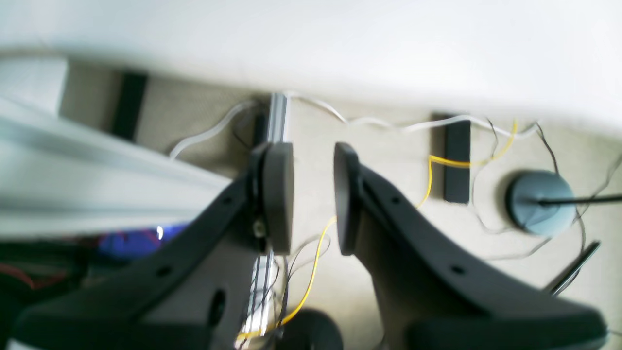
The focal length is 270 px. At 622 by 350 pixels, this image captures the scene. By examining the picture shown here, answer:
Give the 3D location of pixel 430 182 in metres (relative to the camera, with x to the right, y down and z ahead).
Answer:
(0.410, 0.025, 0.915)

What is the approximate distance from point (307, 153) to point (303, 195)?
144mm

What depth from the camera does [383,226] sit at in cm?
7.5

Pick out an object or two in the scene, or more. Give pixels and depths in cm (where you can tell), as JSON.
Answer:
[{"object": "yellow wire", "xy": [430, 173]}, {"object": "aluminium post", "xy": [276, 117], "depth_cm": 86.8}]

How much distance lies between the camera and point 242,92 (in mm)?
956

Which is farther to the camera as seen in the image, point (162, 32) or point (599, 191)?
point (599, 191)

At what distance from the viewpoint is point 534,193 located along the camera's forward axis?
0.919 metres

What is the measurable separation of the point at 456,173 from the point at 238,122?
77.4 cm

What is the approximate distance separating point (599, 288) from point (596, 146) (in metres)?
0.506

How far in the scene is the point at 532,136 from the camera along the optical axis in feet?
3.122

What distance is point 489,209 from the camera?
904 mm

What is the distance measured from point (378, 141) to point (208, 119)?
0.606 m

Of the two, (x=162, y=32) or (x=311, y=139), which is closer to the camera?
(x=162, y=32)

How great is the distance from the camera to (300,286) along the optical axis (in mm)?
866

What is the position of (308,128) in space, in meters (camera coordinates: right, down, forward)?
(-0.011, -0.166, 0.938)

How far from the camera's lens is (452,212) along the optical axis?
0.901 m

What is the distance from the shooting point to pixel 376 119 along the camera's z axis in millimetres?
945
